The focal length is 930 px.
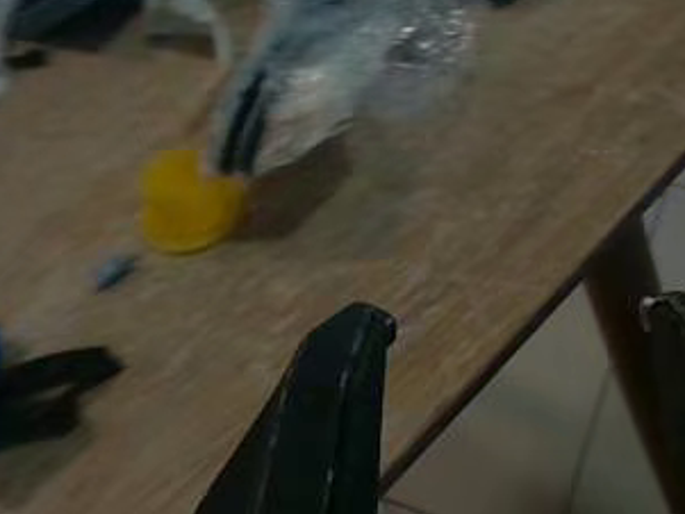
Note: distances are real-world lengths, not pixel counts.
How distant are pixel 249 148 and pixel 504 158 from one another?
78 mm

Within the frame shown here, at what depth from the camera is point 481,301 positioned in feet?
0.843

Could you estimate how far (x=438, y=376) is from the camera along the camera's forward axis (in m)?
0.244

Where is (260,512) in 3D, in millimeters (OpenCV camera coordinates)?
(-6, 20, 76)

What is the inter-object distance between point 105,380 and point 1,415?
2.7 centimetres

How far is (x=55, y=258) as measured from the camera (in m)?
0.302

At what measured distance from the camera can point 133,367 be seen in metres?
0.267

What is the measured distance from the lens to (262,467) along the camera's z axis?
8.1 cm

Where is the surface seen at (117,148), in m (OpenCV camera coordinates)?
(-0.076, -0.037, 0.331)

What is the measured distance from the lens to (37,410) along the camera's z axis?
261 mm

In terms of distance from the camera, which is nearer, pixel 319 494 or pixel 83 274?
pixel 319 494

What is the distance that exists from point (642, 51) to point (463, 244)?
4.16 inches

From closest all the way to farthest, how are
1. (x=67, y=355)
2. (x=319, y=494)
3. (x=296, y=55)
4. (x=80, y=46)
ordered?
1. (x=319, y=494)
2. (x=67, y=355)
3. (x=296, y=55)
4. (x=80, y=46)

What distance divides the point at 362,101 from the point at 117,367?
0.112 m

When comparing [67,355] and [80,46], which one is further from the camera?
[80,46]

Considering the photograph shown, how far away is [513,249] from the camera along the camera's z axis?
0.266 meters

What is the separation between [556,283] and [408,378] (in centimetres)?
4.9

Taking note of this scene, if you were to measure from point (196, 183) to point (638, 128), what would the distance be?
0.454 ft

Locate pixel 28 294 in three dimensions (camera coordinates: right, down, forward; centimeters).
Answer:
(-9.2, 1.1, 29.3)

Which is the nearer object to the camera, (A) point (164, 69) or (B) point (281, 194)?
(B) point (281, 194)

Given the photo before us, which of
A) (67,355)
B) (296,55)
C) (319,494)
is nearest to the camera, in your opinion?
(319,494)

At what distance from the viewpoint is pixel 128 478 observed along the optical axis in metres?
0.246

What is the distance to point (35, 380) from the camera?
0.871 feet
